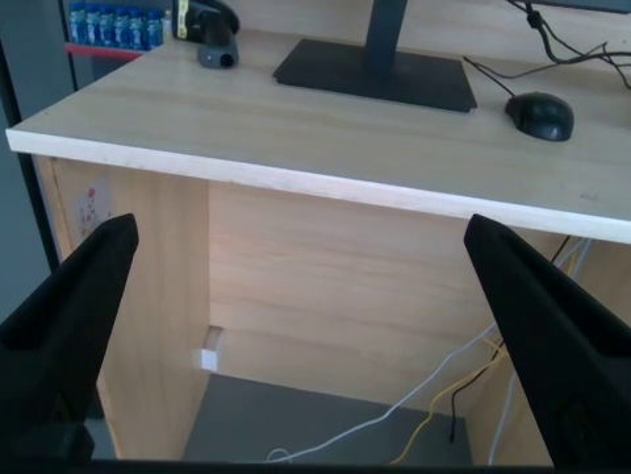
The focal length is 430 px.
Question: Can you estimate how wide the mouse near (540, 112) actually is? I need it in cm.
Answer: 6.6

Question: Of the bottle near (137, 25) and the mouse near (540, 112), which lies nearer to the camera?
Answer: mouse

